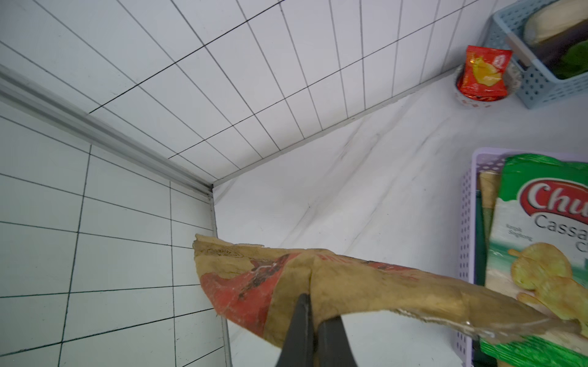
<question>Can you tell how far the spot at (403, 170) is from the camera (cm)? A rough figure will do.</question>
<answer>46</answer>
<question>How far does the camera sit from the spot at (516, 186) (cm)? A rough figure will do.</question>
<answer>32</answer>
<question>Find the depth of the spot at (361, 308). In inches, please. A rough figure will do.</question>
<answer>3</answer>
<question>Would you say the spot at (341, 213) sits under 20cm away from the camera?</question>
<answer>No.</answer>
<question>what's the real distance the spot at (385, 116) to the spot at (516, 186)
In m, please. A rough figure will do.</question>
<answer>0.28</answer>
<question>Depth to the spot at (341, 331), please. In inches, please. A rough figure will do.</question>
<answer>3</answer>
